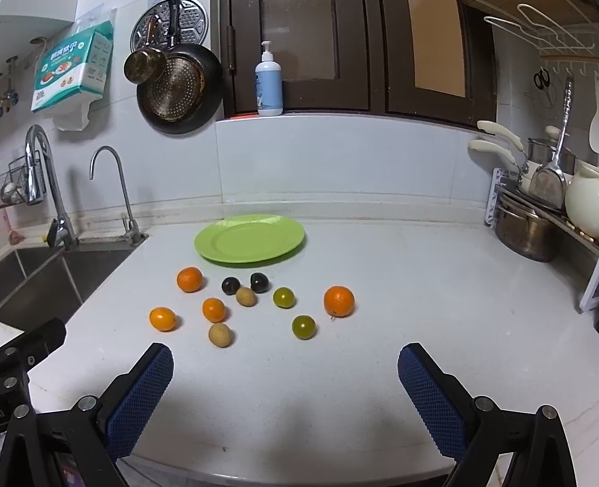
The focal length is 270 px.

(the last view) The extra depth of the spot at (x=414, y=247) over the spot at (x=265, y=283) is 135mm.
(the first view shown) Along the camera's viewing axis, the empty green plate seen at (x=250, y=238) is 552mm out.
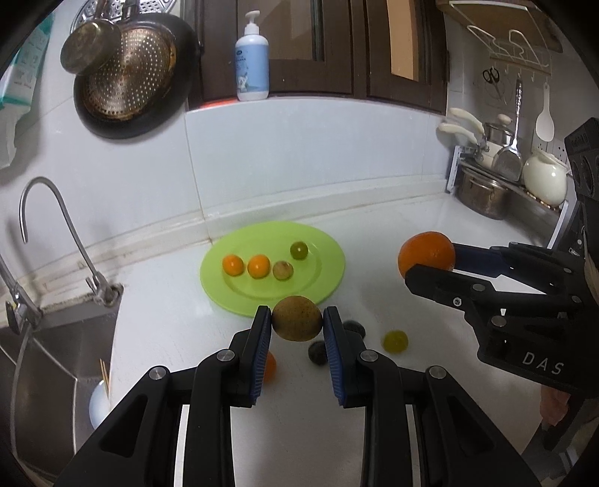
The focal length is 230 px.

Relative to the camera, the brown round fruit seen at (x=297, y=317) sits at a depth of 111mm.
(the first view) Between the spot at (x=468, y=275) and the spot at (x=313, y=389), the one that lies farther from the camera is the spot at (x=468, y=275).
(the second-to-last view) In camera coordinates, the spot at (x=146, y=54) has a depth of 404mm.
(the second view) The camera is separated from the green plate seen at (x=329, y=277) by 311mm.
